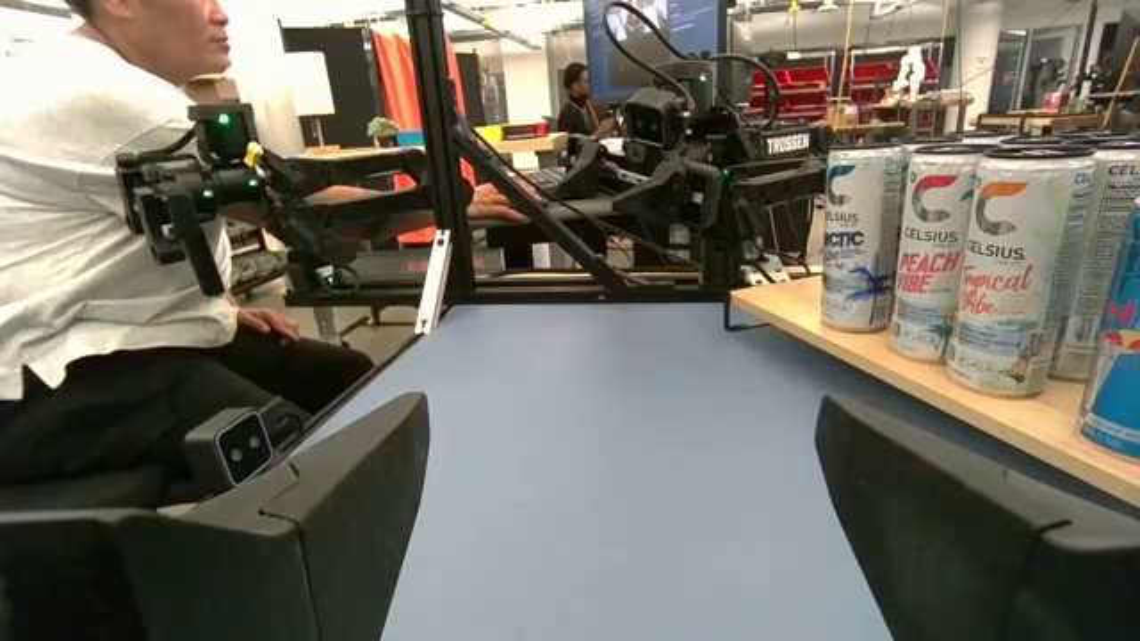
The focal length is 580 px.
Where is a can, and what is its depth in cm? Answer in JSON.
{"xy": [1035, 178], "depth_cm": 33.2}
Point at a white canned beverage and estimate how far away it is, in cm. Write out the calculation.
Pixel: (864, 168)
Endpoints: (858, 330), (867, 147)
Span in the image = √((867 − 858)² + (330 − 147)²) = 183 px
True span ≈ 15.9 cm
Distance from the camera = focal length × true span ÷ span in the image = 580 × 15.9 ÷ 183 = 50.4 cm
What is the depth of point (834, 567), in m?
0.34
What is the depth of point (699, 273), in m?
0.81
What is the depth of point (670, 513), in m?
0.40
